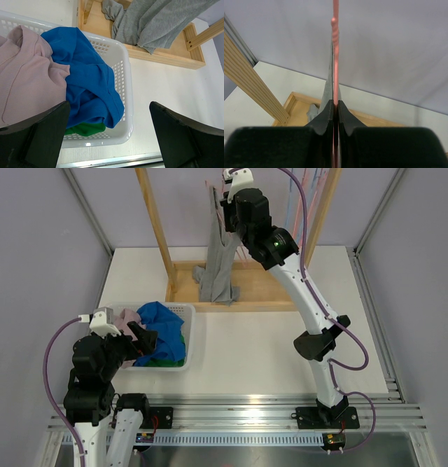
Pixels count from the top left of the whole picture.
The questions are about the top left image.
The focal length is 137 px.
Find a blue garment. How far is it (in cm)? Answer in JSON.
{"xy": [87, 77], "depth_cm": 28.0}
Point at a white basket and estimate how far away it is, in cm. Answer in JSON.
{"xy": [126, 73], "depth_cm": 35.7}
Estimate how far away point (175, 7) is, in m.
0.34
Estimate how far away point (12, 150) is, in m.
0.06
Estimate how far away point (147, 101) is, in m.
0.49
